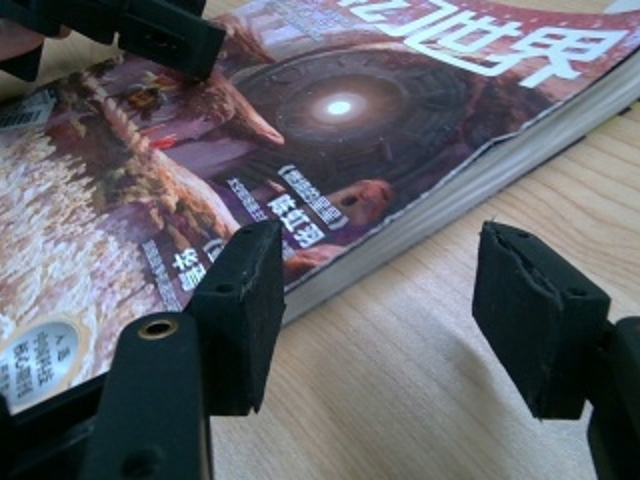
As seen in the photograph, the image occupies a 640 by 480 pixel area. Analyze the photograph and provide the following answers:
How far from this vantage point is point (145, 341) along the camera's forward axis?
0.066 meters

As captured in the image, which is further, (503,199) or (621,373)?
(503,199)

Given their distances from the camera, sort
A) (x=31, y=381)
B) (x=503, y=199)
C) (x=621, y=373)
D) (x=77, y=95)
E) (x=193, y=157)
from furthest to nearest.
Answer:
1. (x=77, y=95)
2. (x=193, y=157)
3. (x=503, y=199)
4. (x=31, y=381)
5. (x=621, y=373)

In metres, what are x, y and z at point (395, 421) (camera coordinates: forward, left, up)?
(0.104, -0.018, -0.044)

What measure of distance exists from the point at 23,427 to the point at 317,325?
0.241ft

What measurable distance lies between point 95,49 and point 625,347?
284 millimetres

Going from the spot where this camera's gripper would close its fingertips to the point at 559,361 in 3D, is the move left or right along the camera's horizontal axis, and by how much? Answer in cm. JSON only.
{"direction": "right", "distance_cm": 2.4}

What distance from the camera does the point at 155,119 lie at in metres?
0.193

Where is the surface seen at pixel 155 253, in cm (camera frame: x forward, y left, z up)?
(14.4, 5.3, -0.4)

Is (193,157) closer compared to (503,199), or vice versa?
(503,199)

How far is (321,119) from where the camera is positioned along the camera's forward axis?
17.2 cm

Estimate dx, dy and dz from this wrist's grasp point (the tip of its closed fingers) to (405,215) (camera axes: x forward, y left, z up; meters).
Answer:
(0.019, -0.010, 0.014)

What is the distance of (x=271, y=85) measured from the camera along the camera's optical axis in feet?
0.638

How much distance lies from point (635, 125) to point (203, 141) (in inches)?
6.45

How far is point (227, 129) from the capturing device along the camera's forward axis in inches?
7.05

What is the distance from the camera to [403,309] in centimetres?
12.2

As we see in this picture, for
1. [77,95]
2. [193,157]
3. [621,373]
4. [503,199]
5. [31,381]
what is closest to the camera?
[621,373]

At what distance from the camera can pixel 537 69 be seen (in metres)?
0.160

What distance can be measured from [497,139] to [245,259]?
0.319 ft

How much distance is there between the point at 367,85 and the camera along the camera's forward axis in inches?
7.13

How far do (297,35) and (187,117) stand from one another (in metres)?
0.075

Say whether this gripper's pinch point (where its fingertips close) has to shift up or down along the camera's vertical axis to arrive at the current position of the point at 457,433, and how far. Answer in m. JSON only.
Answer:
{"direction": "down", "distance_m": 0.039}

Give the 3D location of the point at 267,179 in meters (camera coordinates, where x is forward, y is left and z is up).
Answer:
(0.155, 0.018, 0.022)

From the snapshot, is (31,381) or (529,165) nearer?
(31,381)

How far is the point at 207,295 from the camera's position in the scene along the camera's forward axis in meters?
0.071

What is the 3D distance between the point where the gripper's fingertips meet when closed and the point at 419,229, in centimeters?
2.9

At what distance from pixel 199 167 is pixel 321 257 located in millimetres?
69
